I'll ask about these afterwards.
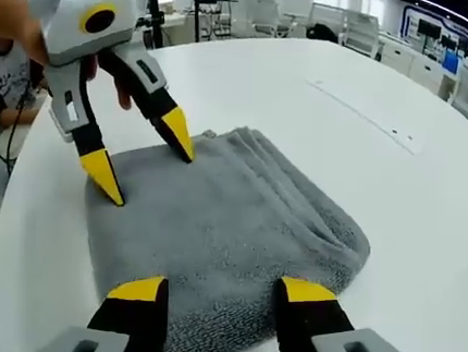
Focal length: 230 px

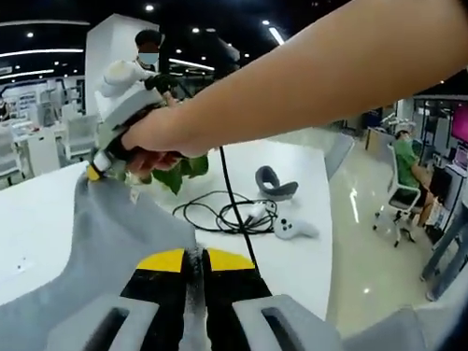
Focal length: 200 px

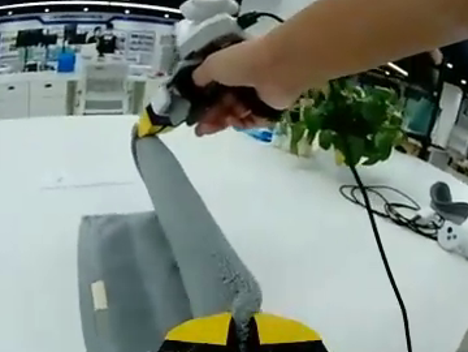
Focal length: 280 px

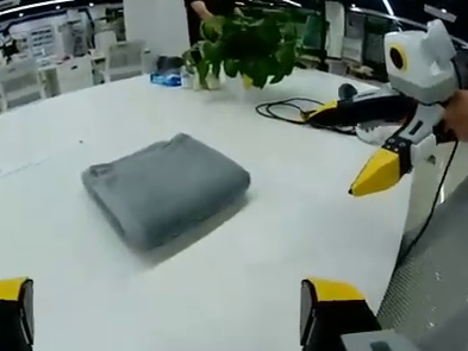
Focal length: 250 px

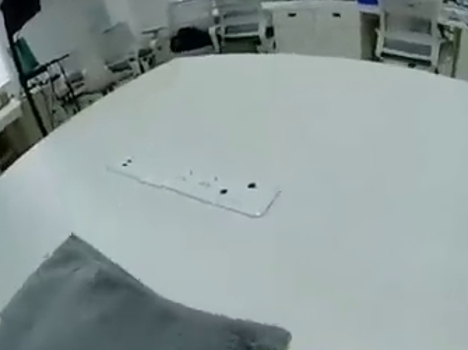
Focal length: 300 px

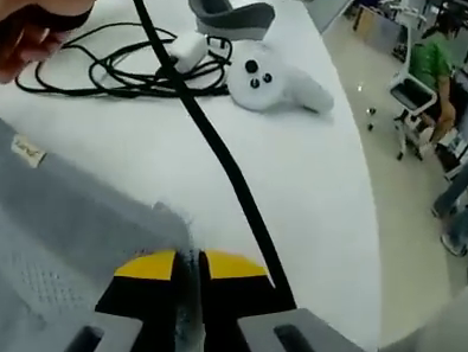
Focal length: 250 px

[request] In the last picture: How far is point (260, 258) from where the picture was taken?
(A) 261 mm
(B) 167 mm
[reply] B
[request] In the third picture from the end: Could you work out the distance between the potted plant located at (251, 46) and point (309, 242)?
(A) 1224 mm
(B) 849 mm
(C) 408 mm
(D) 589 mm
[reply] D
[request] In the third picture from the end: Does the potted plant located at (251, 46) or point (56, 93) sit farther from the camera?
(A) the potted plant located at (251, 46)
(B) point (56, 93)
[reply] B
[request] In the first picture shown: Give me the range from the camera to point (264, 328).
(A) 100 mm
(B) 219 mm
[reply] A
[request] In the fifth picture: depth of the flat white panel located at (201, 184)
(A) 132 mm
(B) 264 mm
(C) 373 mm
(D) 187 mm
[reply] C
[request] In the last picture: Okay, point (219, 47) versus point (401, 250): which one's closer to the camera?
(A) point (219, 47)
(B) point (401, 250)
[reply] A
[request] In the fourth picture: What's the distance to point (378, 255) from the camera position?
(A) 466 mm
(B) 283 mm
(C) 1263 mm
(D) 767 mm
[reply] B
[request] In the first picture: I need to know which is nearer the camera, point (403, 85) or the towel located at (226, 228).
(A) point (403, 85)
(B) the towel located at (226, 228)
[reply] B
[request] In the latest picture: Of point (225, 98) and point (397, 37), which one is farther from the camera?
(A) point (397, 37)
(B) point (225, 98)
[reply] A
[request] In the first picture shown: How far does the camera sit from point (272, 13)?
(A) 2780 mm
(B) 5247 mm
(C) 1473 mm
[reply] A
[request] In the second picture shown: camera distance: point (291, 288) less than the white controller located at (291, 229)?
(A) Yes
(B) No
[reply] A
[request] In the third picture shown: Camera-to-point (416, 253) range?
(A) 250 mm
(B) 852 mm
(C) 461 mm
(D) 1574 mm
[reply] C
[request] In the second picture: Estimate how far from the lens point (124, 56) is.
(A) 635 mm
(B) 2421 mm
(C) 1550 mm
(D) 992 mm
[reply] B
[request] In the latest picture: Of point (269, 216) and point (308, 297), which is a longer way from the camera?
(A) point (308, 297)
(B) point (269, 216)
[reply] B
